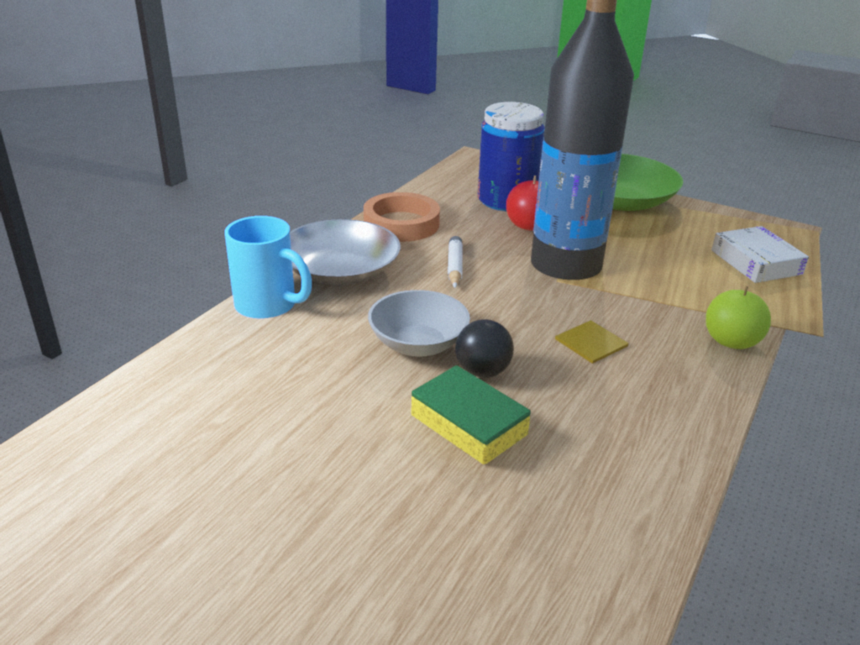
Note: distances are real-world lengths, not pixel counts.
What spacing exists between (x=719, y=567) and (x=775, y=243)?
778 mm

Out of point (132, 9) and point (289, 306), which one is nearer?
point (289, 306)

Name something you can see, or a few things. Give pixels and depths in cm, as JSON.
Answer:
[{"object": "bottle", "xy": [582, 147], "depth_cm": 85.6}]

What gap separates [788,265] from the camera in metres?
0.952

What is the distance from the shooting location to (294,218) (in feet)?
8.905

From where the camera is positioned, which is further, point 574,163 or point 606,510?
point 574,163

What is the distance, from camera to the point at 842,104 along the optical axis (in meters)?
3.457

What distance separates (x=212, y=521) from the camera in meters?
0.617

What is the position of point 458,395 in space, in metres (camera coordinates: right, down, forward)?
(0.025, 0.065, 0.710)

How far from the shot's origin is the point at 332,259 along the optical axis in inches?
38.06

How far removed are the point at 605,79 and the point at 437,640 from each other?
56.9cm

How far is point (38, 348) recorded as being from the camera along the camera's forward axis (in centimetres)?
204.3

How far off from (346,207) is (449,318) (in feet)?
6.632

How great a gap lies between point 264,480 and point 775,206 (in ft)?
8.862

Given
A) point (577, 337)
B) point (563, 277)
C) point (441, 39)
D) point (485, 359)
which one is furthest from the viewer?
point (441, 39)

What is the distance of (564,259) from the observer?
0.931m

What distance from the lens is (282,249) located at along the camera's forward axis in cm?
82.7

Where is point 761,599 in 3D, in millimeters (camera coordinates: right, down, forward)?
(601, 502, 1451)
